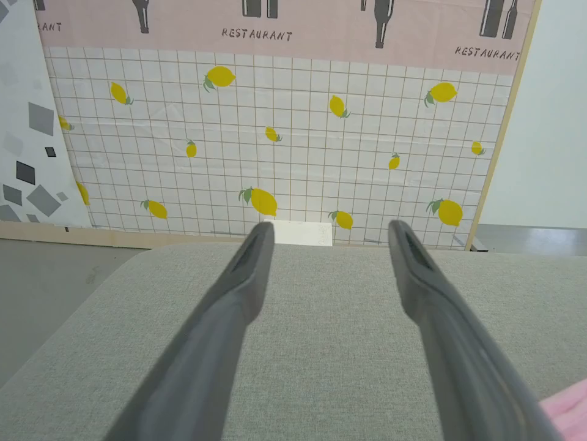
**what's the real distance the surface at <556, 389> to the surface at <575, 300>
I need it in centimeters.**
Around 15.7 cm, point to point.

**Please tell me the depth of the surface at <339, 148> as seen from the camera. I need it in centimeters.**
I'd estimate 84.6 cm.

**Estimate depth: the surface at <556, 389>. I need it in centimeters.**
The depth is 22.6 cm.

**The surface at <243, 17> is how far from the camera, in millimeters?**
Maybe 715 mm.

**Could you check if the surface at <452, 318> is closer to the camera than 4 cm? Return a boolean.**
False

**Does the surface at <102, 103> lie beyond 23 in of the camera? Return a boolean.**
True

